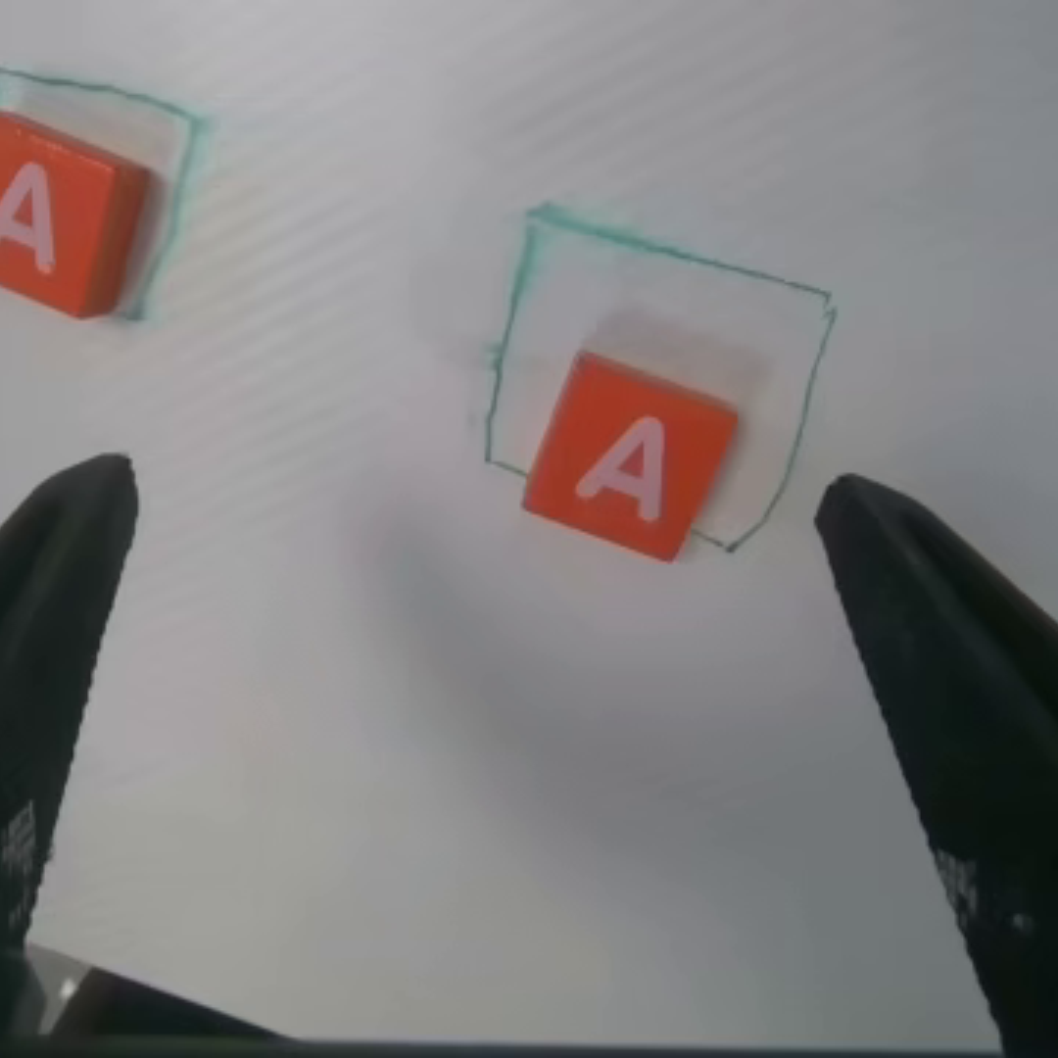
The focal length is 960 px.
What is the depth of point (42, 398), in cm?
20.1
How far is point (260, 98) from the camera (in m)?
0.17
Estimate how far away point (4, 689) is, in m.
0.09
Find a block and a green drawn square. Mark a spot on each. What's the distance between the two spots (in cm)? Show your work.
Block: at (45, 192), depth ≈ 17.2 cm
Green drawn square: at (556, 221), depth ≈ 17.3 cm
Offset in the image plane ≈ 9.3 cm
Depth offset = 17.3 - 17.2 = 0.1 cm
Total distance = √(offset in the image plane² + depth offset²) = √(9.3² + 0.1²) = 9.3 cm
